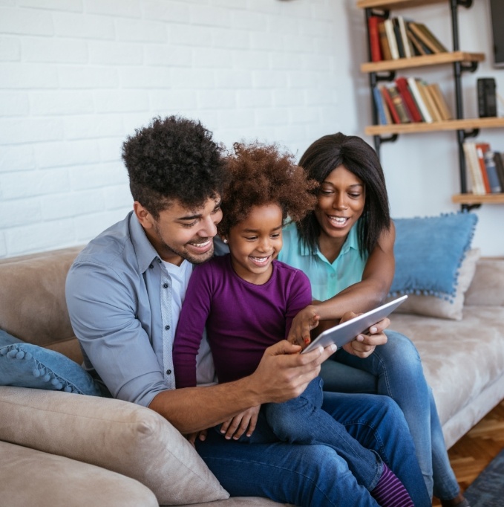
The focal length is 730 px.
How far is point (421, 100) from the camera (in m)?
3.746
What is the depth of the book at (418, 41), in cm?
375.6
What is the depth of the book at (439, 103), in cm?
374.8
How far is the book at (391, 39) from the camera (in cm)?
379.7
